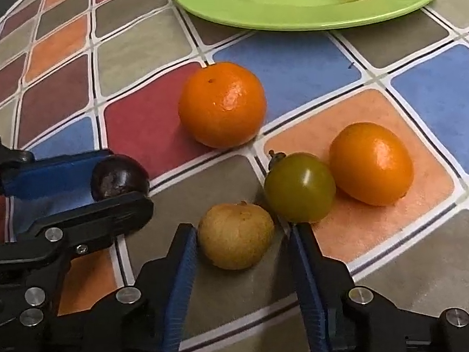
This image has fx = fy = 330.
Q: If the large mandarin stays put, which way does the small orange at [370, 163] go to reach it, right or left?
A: left
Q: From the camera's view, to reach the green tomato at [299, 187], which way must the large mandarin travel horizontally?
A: right
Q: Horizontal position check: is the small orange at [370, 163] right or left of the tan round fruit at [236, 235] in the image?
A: right
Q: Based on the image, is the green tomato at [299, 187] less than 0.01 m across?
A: no
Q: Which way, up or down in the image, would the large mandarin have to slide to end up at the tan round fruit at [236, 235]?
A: down
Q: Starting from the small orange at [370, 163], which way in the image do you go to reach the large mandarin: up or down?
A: up
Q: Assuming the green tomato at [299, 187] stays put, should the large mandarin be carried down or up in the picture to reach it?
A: down
